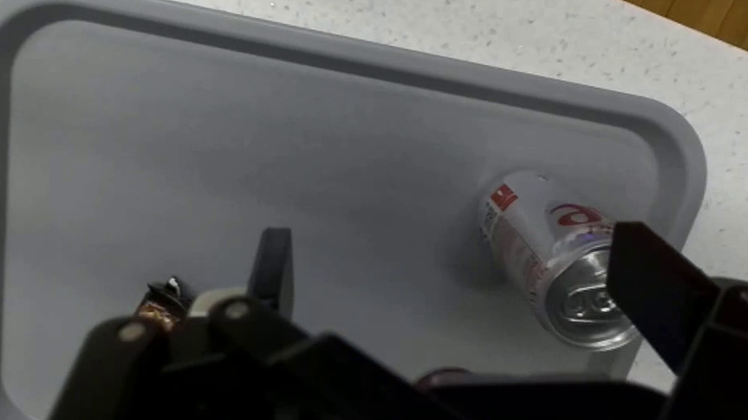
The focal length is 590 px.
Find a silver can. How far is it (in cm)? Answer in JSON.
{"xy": [545, 231], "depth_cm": 27.7}
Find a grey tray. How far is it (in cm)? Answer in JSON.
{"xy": [177, 126], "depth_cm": 33.2}
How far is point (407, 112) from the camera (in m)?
0.336
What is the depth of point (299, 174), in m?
0.344
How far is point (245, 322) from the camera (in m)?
0.108
